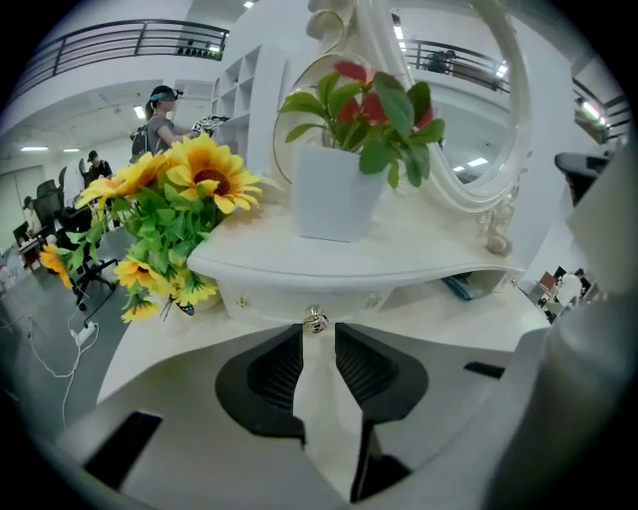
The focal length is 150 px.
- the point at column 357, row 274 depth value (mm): 96
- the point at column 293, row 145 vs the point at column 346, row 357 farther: point at column 293, row 145
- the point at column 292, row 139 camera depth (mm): 134
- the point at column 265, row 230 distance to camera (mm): 126
